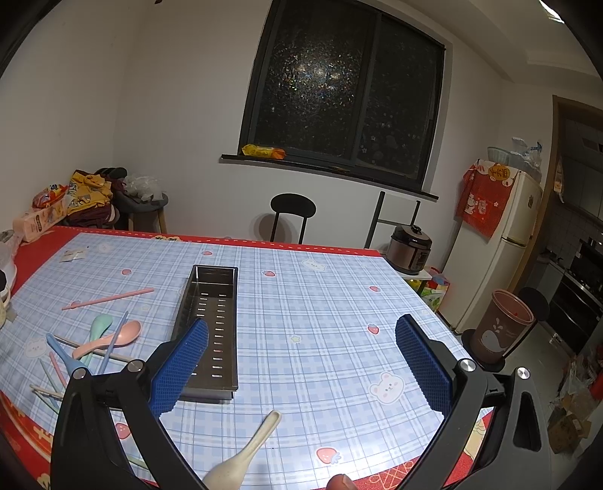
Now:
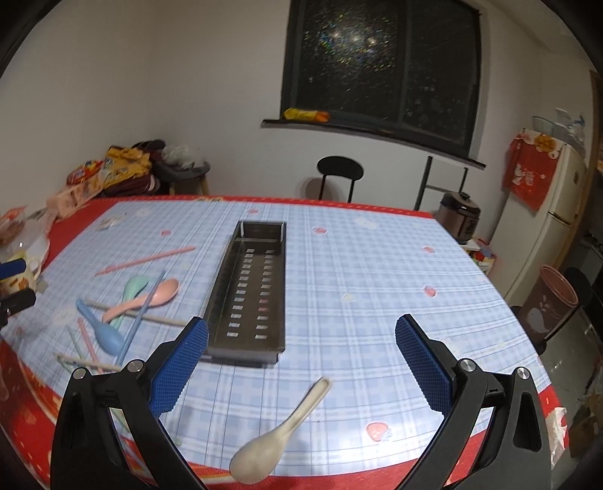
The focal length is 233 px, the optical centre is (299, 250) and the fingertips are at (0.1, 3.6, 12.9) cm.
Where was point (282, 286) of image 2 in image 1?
[234, 328]
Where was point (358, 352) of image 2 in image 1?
[304, 388]
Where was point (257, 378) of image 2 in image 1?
[216, 412]
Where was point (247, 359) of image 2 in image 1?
[206, 396]
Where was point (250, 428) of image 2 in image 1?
[214, 455]
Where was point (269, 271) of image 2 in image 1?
[222, 315]
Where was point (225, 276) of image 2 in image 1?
[182, 319]
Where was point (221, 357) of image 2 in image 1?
[183, 394]
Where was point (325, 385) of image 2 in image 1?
[276, 417]
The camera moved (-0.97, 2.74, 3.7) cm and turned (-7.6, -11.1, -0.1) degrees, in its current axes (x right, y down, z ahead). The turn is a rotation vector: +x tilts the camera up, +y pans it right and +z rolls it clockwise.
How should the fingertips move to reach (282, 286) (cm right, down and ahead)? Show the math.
In image 1: (234, 328)
Lens distortion: small
With the camera's turn undone = (234, 328) rotated by (7.6, 11.1, 0.1) degrees = (282, 293)
Shift in y = 293 − 286 = 7 px, too small to triangulate
Estimated depth ≈ 30.4 cm
Right of the camera = (x − centre x) × depth / focal length = (282 − 299) × 30.4 / 233 = -2.2 cm
Down from the camera = (y − centre y) × depth / focal length = (286 − 250) × 30.4 / 233 = 4.7 cm
Offset = (right, down, depth) − fingertips = (-2.2, 4.7, 30.4) − (0.1, 3.6, 12.9) = (-2.3, 1.1, 17.5) cm
Between the fingers? no
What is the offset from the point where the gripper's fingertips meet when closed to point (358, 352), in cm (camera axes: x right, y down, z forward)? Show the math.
In image 1: (304, 388)
Lens distortion: too large to triangulate
Estimated depth ≈ 26.8 cm
Right of the camera ≈ 7.4 cm
Down from the camera ≈ 12.9 cm
Offset = (right, down, depth) − fingertips = (7.4, 12.9, 26.8) − (0.1, 3.6, 12.9) = (7.3, 9.3, 13.9) cm
Between the fingers? no
